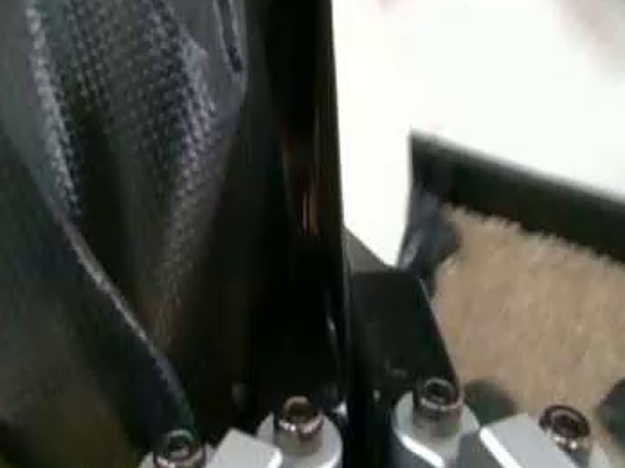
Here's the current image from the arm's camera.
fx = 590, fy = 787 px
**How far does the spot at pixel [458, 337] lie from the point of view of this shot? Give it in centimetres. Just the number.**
50.1

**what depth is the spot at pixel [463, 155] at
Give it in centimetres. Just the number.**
56.4

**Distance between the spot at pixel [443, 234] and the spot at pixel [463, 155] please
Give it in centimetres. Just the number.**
5.9

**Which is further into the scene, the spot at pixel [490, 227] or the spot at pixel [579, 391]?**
spot at pixel [490, 227]

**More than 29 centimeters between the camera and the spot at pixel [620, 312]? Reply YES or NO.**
YES

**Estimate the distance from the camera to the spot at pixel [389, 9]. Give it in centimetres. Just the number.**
52.7

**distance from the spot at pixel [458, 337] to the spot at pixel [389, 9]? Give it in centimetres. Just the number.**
22.2

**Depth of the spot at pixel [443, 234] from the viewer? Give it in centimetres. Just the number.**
55.9

